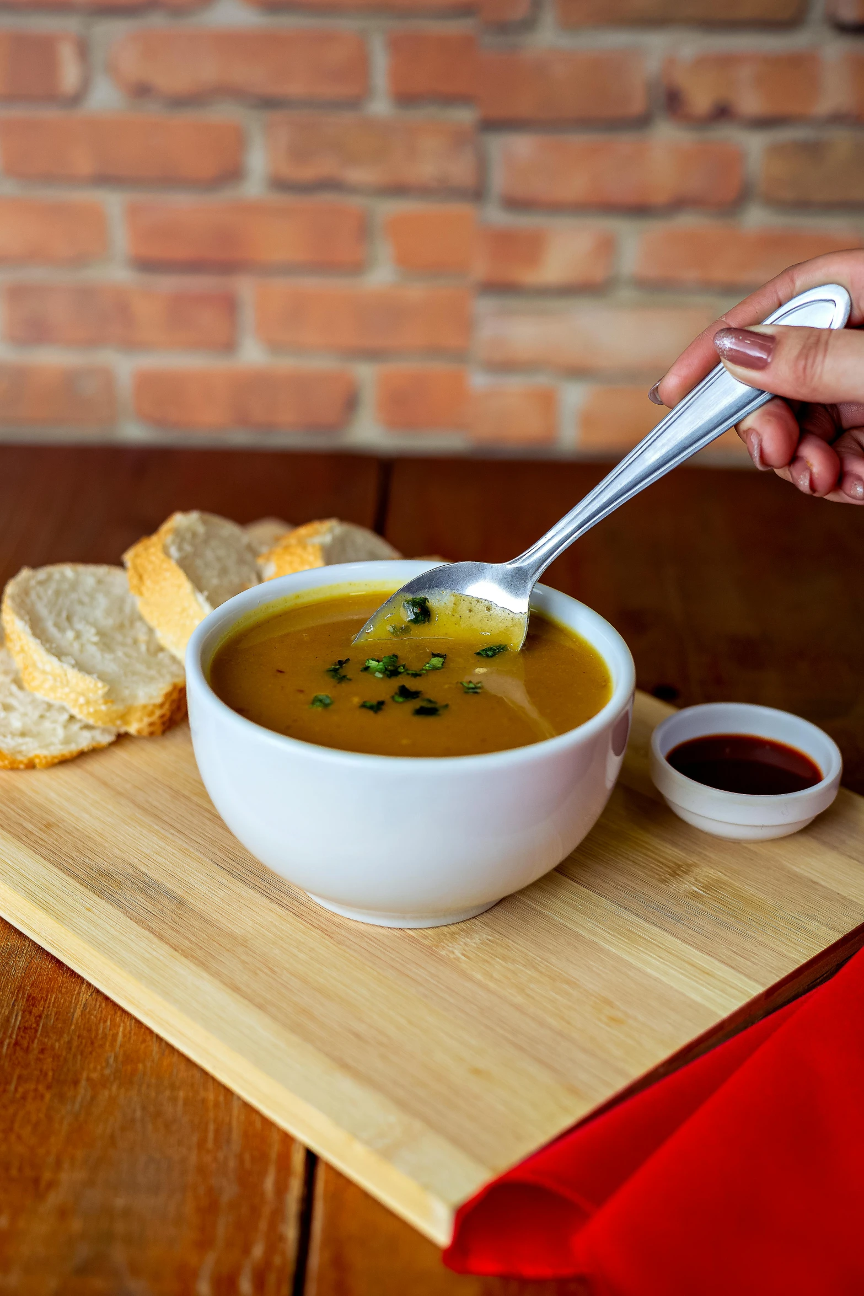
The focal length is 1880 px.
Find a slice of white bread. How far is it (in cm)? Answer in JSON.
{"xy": [188, 573], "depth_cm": 71.1}
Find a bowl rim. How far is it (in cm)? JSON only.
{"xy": [399, 761], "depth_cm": 51.4}
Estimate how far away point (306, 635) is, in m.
0.599
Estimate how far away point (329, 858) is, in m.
0.534
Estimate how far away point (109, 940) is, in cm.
55.6
